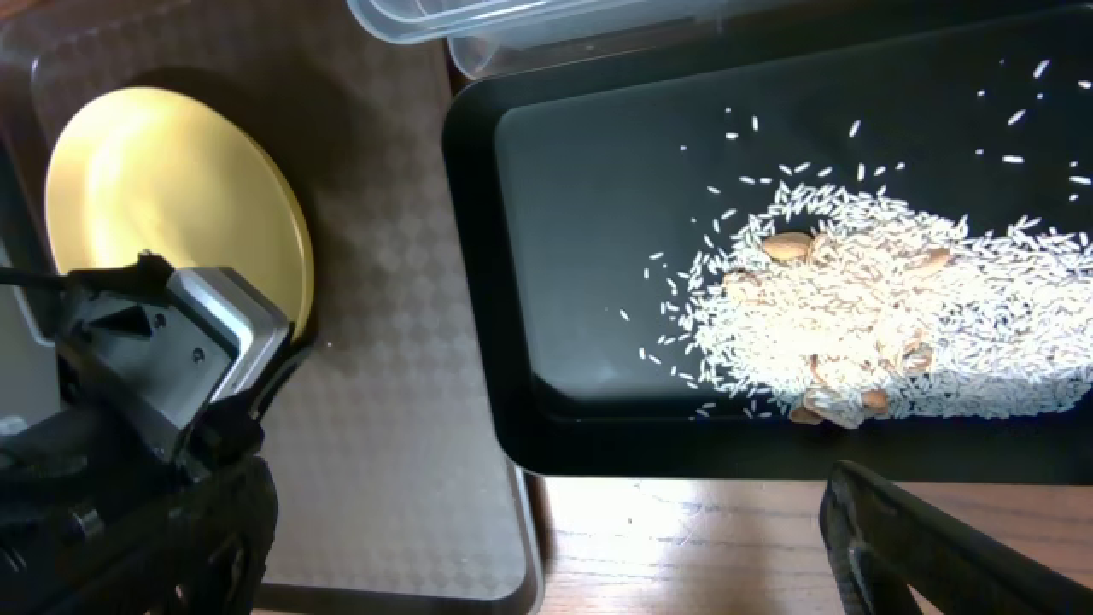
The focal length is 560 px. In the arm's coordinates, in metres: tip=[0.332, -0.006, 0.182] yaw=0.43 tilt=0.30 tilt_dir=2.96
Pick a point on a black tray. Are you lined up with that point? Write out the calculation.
Black tray: at (578, 187)
Spot straight below the gripper: (638, 280)
Error right in the picture: about -0.031 m
Error up in the picture: about 0.044 m
Picture right, in the arm's axes = (cos(yaw), sin(yaw)) = (cos(0.43), sin(0.43)) = (0.909, 0.417)
Picture up, in the arm's axes = (-sin(yaw), cos(yaw)) = (-0.417, 0.909)
Move = error right * picture right + error up * picture up = -0.031 * (0.909, 0.417) + 0.044 * (-0.417, 0.909) = (-0.047, 0.027) m
Goal = tip + move = (0.332, -0.006) + (-0.047, 0.027) = (0.285, 0.021) m
Length of the move = sqrt((-0.047)^2 + 0.027^2) = 0.054 m
Lined up (within 0.02 m)? 0.054 >= 0.02, so no
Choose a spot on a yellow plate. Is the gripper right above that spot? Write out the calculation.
Yellow plate: at (164, 185)
Spot straight below the gripper: (638, 280)
Error right in the picture: about -0.280 m
Error up in the picture: about 0.042 m
Picture right, in the arm's axes = (cos(yaw), sin(yaw)) = (cos(0.43), sin(0.43)) = (0.909, 0.417)
Picture up, in the arm's axes = (-sin(yaw), cos(yaw)) = (-0.417, 0.909)
Move = error right * picture right + error up * picture up = -0.280 * (0.909, 0.417) + 0.042 * (-0.417, 0.909) = (-0.272, -0.079) m
Goal = tip + move = (0.332, -0.006) + (-0.272, -0.079) = (0.060, -0.085) m
Length of the move = sqrt((-0.272)^2 + (-0.079)^2) = 0.283 m
Lined up (within 0.02 m)? 0.283 >= 0.02, so no
